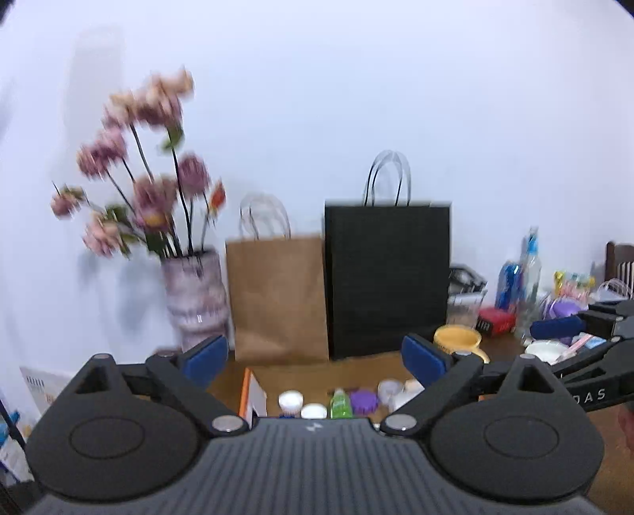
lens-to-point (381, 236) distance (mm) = 570
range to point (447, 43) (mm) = 570
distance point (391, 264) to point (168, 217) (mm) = 432
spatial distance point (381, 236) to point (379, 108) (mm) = 310
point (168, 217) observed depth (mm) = 467
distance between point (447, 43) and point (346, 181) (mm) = 499
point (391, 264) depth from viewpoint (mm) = 582
